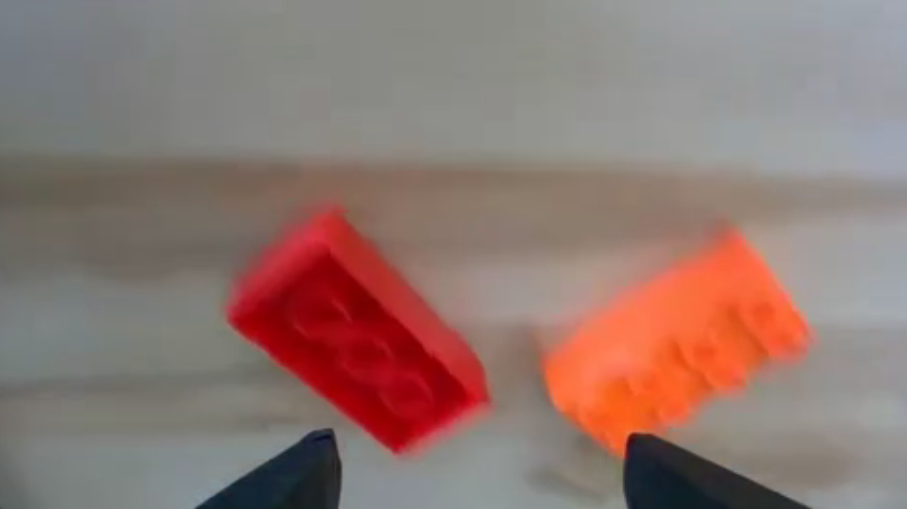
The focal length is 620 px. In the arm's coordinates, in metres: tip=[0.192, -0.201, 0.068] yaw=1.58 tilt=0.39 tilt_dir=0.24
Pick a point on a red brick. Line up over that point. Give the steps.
Red brick: pixel (360, 339)
Spot straight below the gripper: (443, 251)
Gap right in the image ≈ -0.022 m
Gap up in the image ≈ -0.008 m
Image right, in the arm's axes = (cos(yaw), sin(yaw)) = (cos(1.58), sin(1.58)) = (-0.009, 1.000)
Image up, in the arm's axes = (-sin(yaw), cos(yaw)) = (-1.000, -0.009)
Move = gap right · image right + gap up · image up = -0.022 · (-0.009, 1.000) + (-0.008) · (-1.000, -0.009) = (0.008, -0.022) m
Goal = tip + move = (0.192, -0.201) + (0.008, -0.022) = (0.200, -0.223) m
Length of the move = √(0.008² + (-0.022)²) = 0.023 m
Already lined up (within 0.02 m)? 0.023 ≥ 0.02, so no
